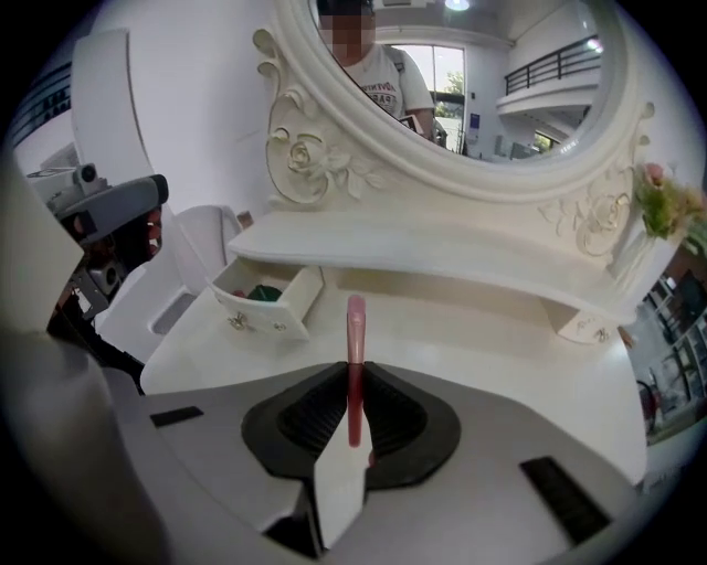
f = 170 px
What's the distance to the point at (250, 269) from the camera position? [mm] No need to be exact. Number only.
262
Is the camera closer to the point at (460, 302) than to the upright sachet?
not in view
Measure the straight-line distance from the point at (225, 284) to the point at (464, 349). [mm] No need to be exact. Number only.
356
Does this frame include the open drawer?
yes
